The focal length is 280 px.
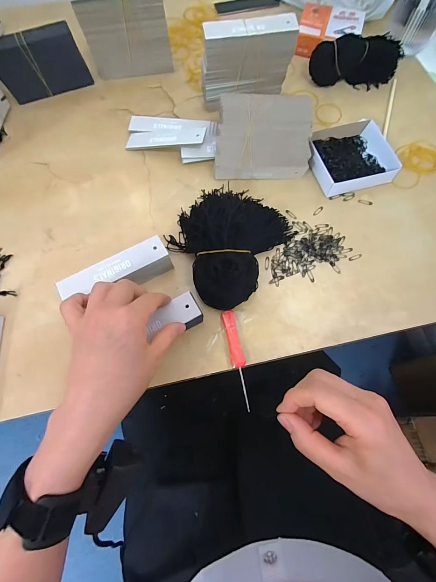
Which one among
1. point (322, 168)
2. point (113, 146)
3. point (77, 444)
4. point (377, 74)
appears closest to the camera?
point (77, 444)

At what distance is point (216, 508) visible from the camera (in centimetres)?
36.9

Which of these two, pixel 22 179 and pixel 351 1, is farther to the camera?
pixel 351 1

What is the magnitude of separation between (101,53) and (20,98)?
15.0 cm

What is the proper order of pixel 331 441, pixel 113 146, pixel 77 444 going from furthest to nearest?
pixel 113 146 → pixel 331 441 → pixel 77 444

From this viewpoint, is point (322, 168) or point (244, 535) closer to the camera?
point (244, 535)

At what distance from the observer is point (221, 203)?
357 millimetres

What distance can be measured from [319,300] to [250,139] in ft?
0.782

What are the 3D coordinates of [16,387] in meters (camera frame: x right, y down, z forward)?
(-0.222, 0.107, 0.306)

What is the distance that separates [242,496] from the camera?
375mm

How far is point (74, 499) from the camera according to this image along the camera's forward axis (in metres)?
0.207

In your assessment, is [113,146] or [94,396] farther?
[113,146]

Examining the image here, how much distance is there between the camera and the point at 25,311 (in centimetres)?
33.8

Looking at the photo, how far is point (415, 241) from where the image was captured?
1.222 feet

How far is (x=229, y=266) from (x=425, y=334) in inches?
38.55

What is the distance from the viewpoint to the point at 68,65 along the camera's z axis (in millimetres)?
450

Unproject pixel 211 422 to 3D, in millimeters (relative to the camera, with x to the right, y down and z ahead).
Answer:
(-11, 216, 459)

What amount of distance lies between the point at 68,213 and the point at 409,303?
46.1cm

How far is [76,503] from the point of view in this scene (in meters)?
0.209

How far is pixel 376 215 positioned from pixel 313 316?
18.6cm

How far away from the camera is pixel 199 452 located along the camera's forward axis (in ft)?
1.405

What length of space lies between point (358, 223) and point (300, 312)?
0.518ft

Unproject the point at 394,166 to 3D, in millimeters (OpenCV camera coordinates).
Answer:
(251, -176, 395)
